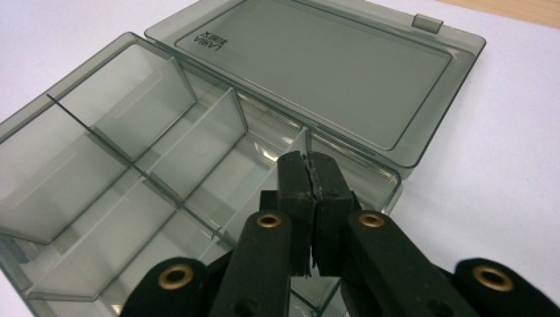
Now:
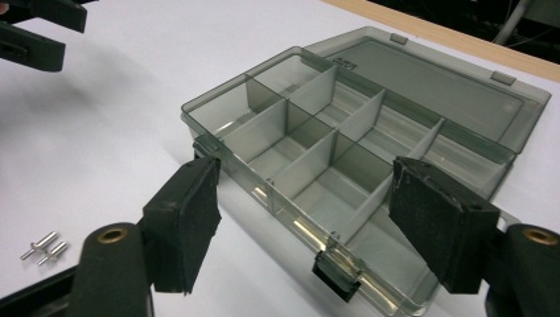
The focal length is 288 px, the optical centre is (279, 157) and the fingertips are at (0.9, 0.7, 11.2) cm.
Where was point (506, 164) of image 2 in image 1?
[393, 187]
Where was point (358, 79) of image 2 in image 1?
[204, 74]
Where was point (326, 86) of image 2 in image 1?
[177, 83]
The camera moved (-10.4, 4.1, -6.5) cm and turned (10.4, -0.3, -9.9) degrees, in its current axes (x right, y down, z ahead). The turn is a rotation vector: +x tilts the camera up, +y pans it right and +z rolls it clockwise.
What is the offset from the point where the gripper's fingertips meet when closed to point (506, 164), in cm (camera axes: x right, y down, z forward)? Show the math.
In image 1: (393, 187)
Lens distortion: small
Corrected for the turn = (393, 187) rotated by (-10.4, 0.3, 9.9) degrees = (388, 262)
Disparity in x = 388 - 506 = -118 px
Pixels from centre = 388 - 279 = 109 px
Depth = (focal length · move right - pixels from centre · move ahead) / disparity = (288 · (-10.4) - 109 · (-6.5)) / (-118) = (-2995.2 - (-708.5)) / (-118) = -2286.7 / (-118) = 19.4 cm
Right of the camera ≈ 15.5 cm
Down from the camera ≈ 0.5 cm
Offset = (right, down, depth) - fingertips = (15.5, 0.5, 19.4) - (0.9, 0.7, 11.2) = (14.6, -0.2, 8.2) cm
Is that point where the fingertips would close? no
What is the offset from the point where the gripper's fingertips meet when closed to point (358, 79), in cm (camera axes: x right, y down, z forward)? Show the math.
In image 1: (204, 74)
Lens distortion: small
Corrected for the turn = (204, 74) rotated by (-10.4, 0.3, 9.9) degrees = (219, 117)
Disparity in x = 219 - 358 = -139 px
Pixels from centre = 219 - 279 = -60 px
Depth = (focal length · move right - pixels from centre · move ahead) / disparity = (288 · (-10.4) - (-60) · (-6.5)) / (-139) = (-2995.2 - 390) / (-139) = -3385.2 / (-139) = 24.4 cm
Right of the camera = (x - centre x) · depth / focal length = (358 - 279) · 24.4 / 288 = 6.7 cm
Down from the camera = (y - centre y) · depth / focal length = (79 - 157) · 24.4 / 288 = -6.6 cm
Offset = (right, down, depth) - fingertips = (6.7, -6.6, 24.4) - (0.9, 0.7, 11.2) = (5.8, -7.3, 13.2) cm
Is that point where the fingertips would close? no
